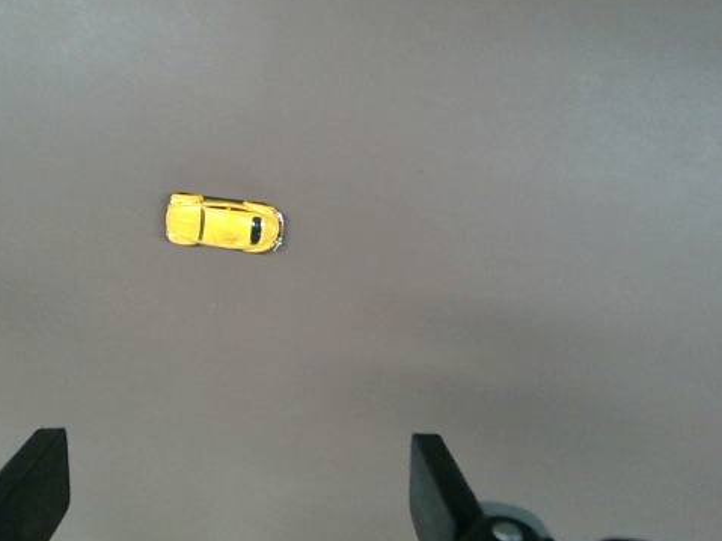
In 3D, how far are the fingertips from the yellow beetle car, in inches? Format: JSON Answer: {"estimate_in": 14.5}
